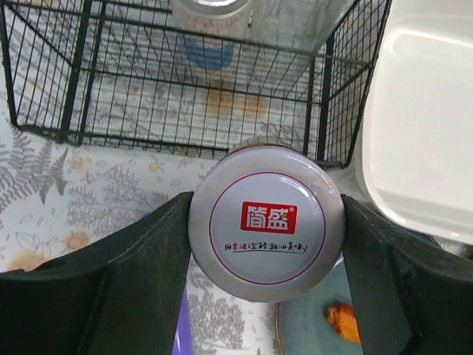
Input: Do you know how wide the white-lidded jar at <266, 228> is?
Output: 5.9 cm.
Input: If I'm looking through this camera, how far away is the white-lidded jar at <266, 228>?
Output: 12.6 cm.
